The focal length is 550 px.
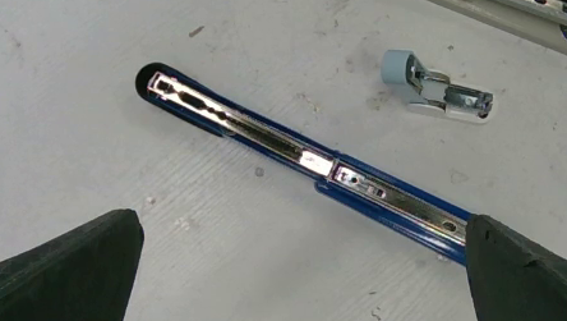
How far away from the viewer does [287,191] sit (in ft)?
1.291

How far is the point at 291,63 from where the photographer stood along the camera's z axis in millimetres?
399

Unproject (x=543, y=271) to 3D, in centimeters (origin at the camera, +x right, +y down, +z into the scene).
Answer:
(4.7, 2.0, 9.6)

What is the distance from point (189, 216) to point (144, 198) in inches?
1.32

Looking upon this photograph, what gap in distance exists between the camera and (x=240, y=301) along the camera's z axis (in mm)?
389

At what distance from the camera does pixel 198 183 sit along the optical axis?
394 mm

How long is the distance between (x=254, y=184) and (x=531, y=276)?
30.1cm

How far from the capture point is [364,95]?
398 millimetres

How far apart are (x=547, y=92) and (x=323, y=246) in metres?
0.201

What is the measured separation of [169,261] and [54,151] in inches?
4.37

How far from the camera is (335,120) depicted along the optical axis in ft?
1.301

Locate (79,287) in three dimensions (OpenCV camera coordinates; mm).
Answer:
(-42, 26, 116)

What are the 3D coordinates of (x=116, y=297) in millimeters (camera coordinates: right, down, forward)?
(-40, 33, 137)

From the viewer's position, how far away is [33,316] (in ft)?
0.322

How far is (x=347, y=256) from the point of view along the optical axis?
391mm

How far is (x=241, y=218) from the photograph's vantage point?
39.2cm

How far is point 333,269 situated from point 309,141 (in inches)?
3.65

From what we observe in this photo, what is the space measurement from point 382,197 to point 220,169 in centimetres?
11.5
